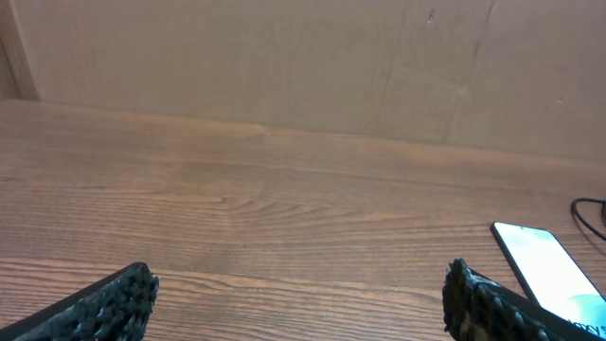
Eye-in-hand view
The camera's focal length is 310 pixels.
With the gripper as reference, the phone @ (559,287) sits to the right.
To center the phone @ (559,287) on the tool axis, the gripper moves 10.5 in right and 6.9 in down.
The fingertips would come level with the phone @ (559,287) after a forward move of 6.3 in.
